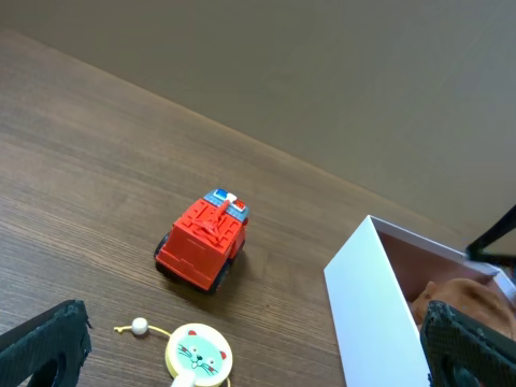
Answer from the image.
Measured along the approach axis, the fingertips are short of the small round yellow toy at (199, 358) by 0.10 m.
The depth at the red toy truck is 0.27 m.
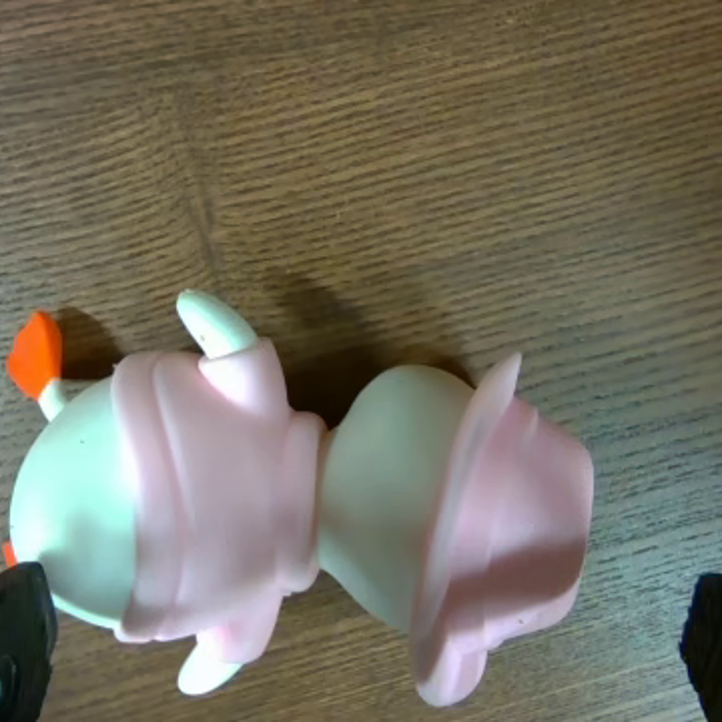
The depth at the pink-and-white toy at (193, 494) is 0.11 m.
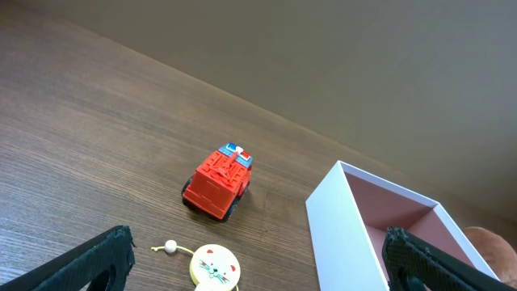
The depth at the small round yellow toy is 0.26 m.
